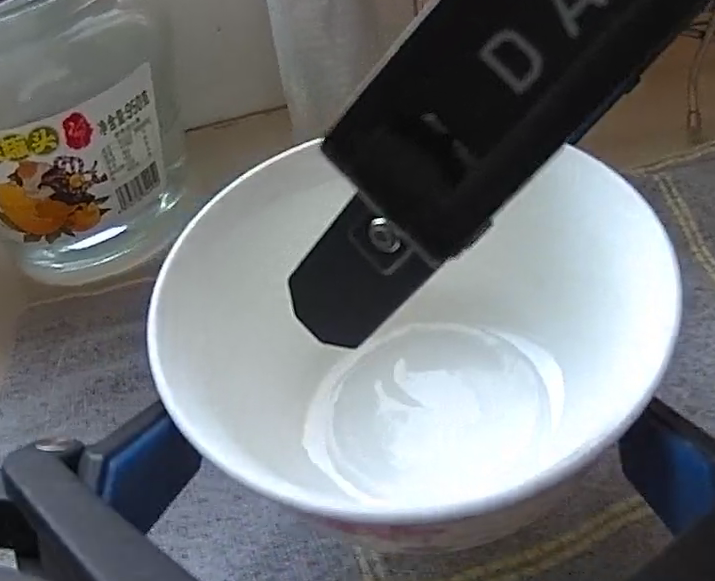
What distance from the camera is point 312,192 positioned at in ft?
0.608

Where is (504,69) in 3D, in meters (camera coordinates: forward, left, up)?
(0.064, -0.013, 0.020)

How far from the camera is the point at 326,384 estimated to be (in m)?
0.178

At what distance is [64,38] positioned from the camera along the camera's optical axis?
0.249 meters

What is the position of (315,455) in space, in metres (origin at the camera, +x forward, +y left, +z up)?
(0.165, 0.010, -0.037)

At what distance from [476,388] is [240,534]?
0.084 metres

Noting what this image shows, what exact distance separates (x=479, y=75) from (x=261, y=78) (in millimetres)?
337

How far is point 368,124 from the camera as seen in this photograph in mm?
71

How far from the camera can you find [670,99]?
344 millimetres

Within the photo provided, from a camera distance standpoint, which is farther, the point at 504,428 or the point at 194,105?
the point at 194,105

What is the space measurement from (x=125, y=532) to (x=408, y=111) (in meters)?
0.057

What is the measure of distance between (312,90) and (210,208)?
15.4 cm

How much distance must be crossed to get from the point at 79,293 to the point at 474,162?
0.264 m

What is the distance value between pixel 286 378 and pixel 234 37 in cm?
24.9

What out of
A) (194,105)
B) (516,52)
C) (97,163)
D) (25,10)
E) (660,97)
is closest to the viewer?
(516,52)

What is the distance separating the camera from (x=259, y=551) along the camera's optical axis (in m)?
0.200

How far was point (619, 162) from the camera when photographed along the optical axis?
0.311 meters

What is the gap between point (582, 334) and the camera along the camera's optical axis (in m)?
0.167

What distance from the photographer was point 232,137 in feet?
1.248

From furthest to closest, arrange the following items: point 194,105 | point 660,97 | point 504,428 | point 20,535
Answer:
point 194,105, point 660,97, point 504,428, point 20,535

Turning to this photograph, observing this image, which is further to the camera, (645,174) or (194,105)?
(194,105)

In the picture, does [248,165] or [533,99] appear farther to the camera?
[248,165]

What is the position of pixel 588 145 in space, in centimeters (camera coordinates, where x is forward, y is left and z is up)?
(32.4, -10.5, 6.5)
